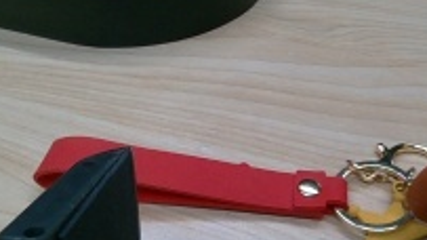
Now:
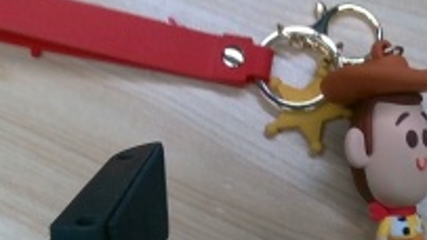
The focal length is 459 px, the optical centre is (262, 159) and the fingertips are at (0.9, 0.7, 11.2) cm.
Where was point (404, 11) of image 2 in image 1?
out of view
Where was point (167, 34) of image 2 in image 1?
[242, 174]
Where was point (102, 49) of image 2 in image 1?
[180, 187]
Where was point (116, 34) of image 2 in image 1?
[194, 175]
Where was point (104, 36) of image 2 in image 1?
[182, 177]
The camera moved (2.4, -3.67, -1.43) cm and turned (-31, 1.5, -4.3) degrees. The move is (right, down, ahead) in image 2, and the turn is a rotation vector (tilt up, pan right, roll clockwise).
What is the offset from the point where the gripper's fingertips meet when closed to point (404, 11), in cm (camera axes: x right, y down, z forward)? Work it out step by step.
Same point in image 1: out of view, so can't triangulate
Depth: about 16.8 cm
Right of the camera = (x - centre x) * depth / focal length = (404 - 262) * 16.8 / 459 = 5.2 cm
Down from the camera = (y - centre y) * depth / focal length = (11 - 159) * 16.8 / 459 = -5.4 cm
From the fingertips = (right, down, depth) - fingertips = (5.2, -5.4, 16.8) - (0.9, 0.7, 11.2) = (4.3, -6.1, 5.6) cm
Between the fingers? no
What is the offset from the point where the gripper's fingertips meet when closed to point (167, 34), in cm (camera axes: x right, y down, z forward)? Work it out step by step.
Same point in image 1: (242, 174)
Lens distortion: small
Corrected for the turn = (242, 174) rotated by (31, -1.5, 4.3) degrees = (235, -99)
Disparity in y = -99 - 34 = -133 px
Pixels from centre = -99 - 159 = -258 px
Depth = (focal length * move down - pixels from centre * move ahead) / disparity = (459 * (-3.67) - (-258) * (-1.43)) / (-133) = (-1684.53 - 368.94) / (-133) = -2053.47 / (-133) = 15.4 cm
Right of the camera = (x - centre x) * depth / focal length = (167 - 262) * 15.4 / 459 = -3.2 cm
Down from the camera = (y - centre y) * depth / focal length = (34 - 159) * 15.4 / 459 = -4.2 cm
From the fingertips = (right, down, depth) - fingertips = (-3.2, -4.2, 15.4) - (0.9, 0.7, 11.2) = (-4.1, -4.9, 4.2) cm
Between the fingers? no
